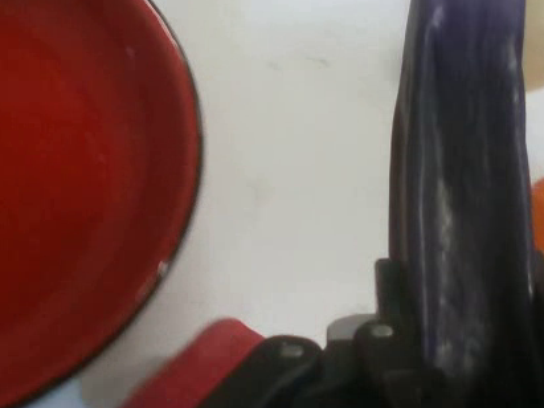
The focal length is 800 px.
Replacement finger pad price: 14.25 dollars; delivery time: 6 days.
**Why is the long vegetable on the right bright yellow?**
It isn't yellow; the long vegetable on the right is dark purple.

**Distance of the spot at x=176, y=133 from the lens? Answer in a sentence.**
Looking through the camera, the spot at x=176, y=133 is about 34.6 cm away.

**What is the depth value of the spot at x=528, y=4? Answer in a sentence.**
Looking through the camera, the spot at x=528, y=4 is about 37.8 cm away.

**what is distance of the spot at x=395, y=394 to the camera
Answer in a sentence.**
The camera sees the spot at x=395, y=394 at a depth of 11.3 cm.

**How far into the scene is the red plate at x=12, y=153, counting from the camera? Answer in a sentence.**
The distance from the camera to the red plate at x=12, y=153 is 34.8 cm.

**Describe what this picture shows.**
A dark gripper is at a long purple eggplant on a white surface, with a round red plate to the left and bits of red and orange objects nearby.

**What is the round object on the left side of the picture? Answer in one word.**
Plate

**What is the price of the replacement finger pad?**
14.25 dollars

